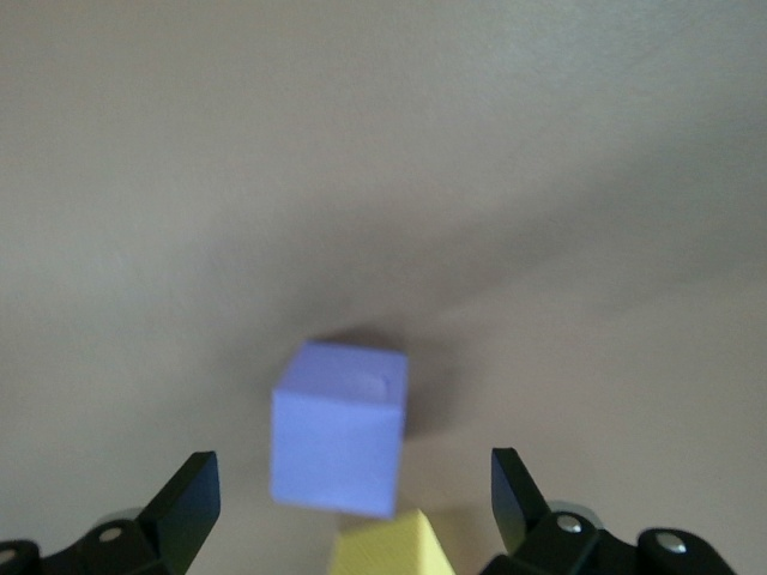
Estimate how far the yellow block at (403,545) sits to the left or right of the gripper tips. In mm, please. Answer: Right: 22 millimeters.
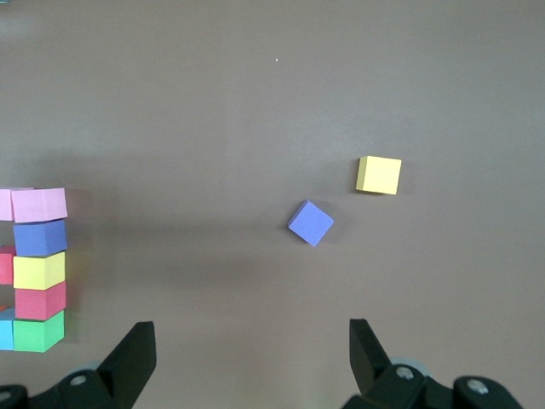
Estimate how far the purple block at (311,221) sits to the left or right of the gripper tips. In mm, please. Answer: Right: 81 millimeters.
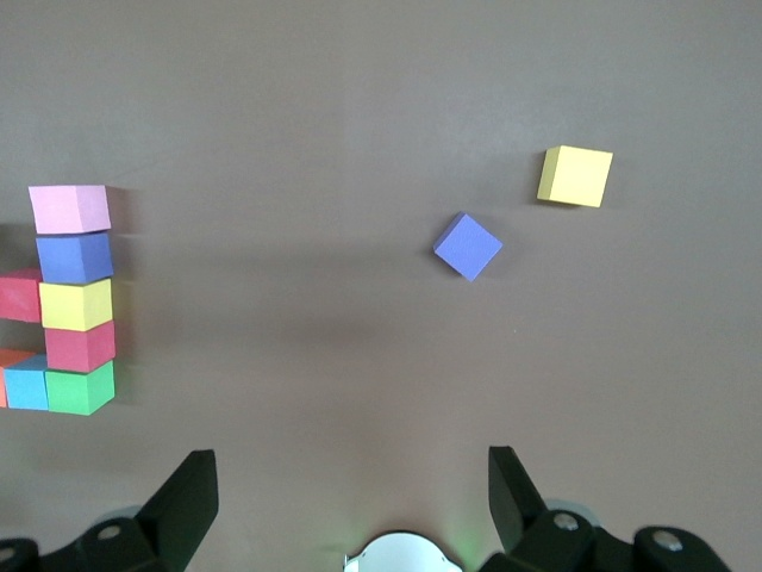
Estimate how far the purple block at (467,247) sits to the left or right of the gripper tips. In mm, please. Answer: Right: 116 millimeters.
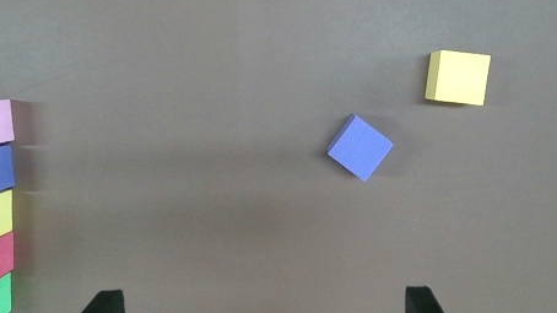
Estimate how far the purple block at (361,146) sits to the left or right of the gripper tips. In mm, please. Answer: Right: 95 millimeters.
